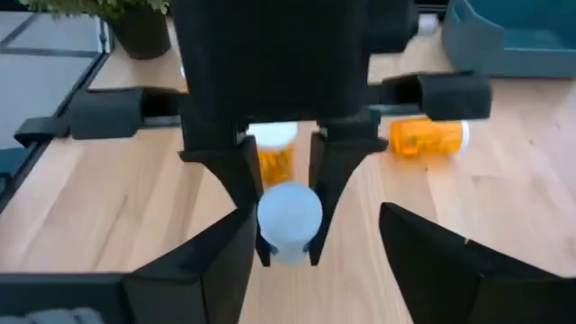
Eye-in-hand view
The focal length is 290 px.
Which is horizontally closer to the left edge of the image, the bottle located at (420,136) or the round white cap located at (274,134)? the round white cap
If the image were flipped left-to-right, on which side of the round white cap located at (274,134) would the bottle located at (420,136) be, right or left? left
